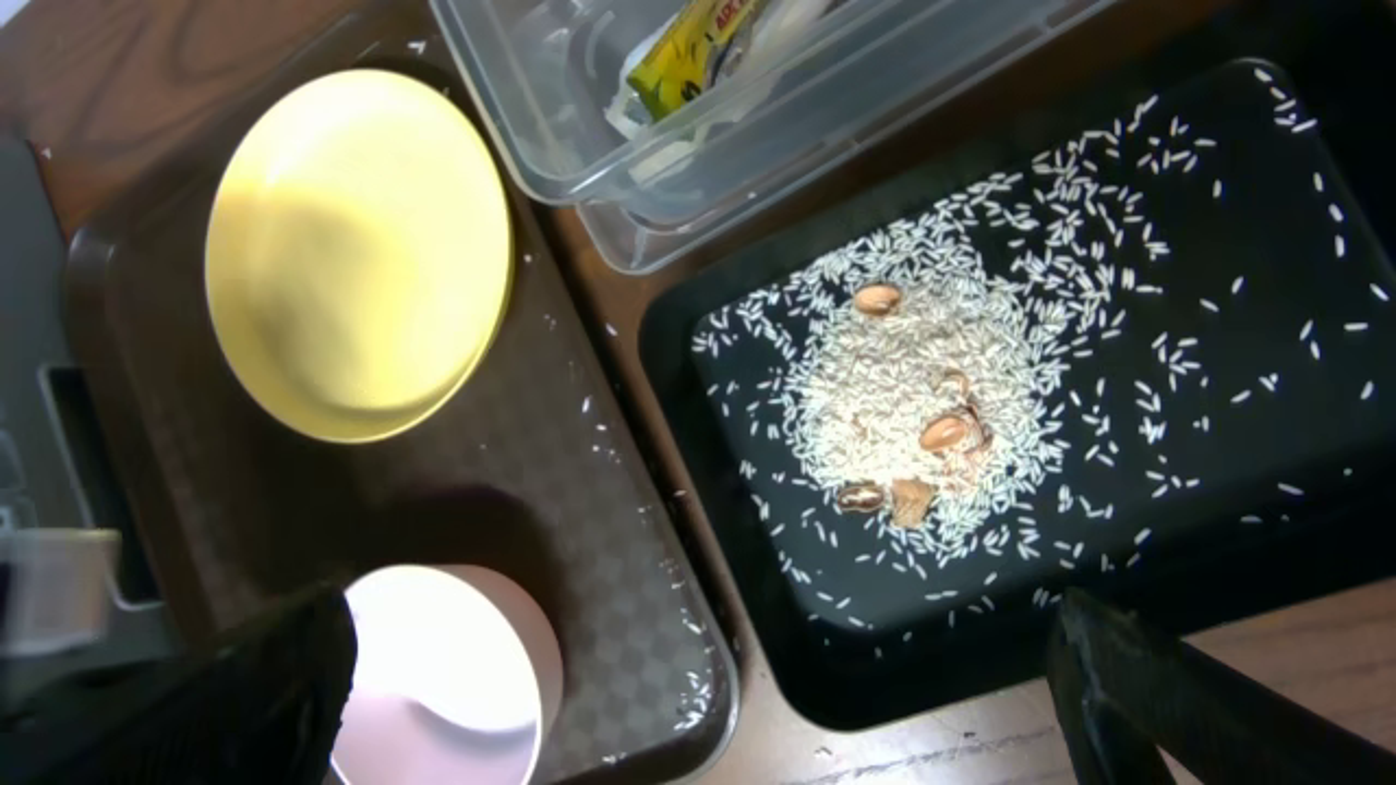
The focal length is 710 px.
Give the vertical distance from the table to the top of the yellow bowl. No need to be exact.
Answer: Its top is 18mm up.
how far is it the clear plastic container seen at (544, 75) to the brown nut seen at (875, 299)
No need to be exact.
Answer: It comes to 191mm.
